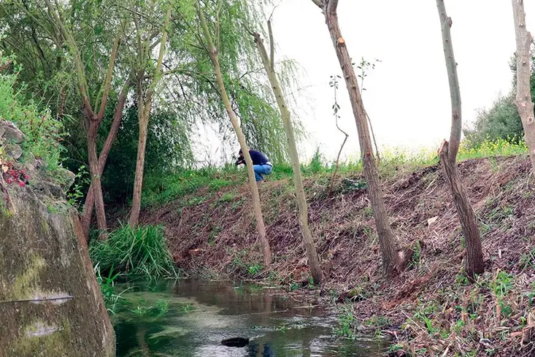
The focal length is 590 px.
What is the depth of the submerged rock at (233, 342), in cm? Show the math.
Edges: (220, 342), (249, 342)
Real size ~ 32.3 cm
Size in pixels = 249 - 220 = 29 px
Distance from the camera = focal length * real size / size in pixels = 590 * 32.3 / 29 = 657.1 cm
